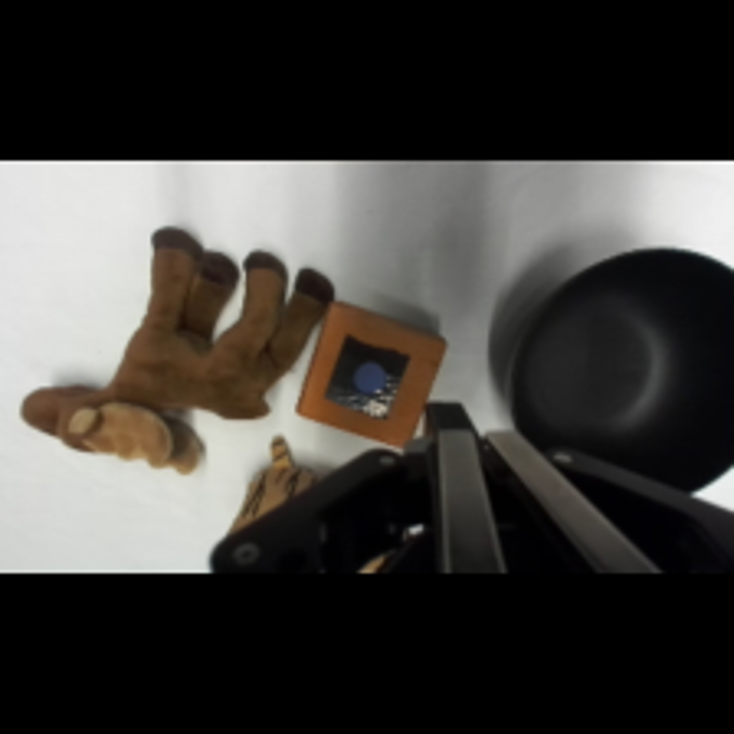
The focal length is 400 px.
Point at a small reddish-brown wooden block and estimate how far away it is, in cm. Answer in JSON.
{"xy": [358, 348], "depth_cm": 29.1}
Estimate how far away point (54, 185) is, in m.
0.31
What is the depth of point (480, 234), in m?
0.31
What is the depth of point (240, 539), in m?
0.08
